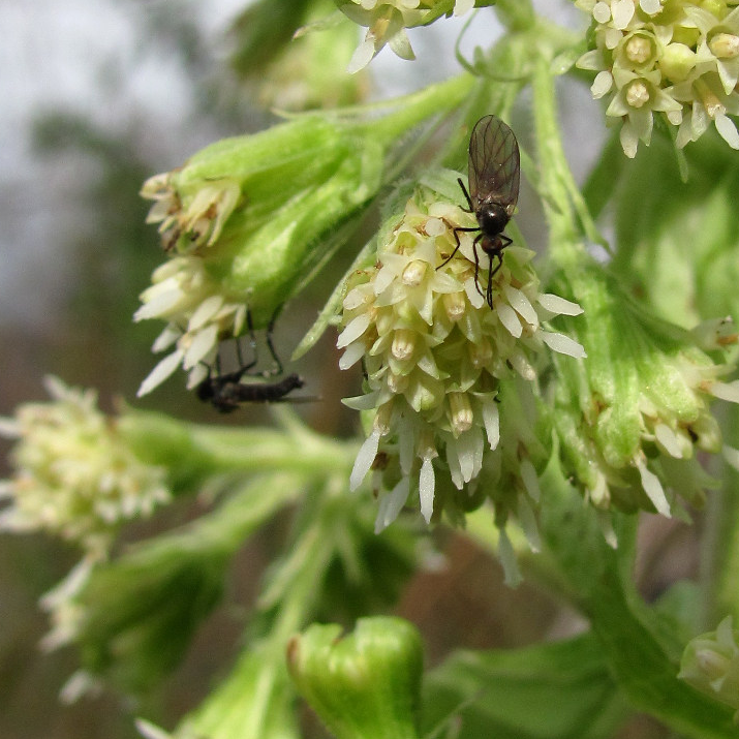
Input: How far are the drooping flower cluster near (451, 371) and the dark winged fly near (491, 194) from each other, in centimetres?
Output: 0.7 cm
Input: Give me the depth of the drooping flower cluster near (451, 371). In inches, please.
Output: 2.7 in
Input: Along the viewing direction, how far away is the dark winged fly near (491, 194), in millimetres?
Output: 71 mm
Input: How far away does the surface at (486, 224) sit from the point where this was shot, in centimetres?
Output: 6.9 cm
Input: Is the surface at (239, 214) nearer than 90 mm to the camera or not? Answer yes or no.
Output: Yes
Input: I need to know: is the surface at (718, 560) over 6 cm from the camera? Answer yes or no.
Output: Yes
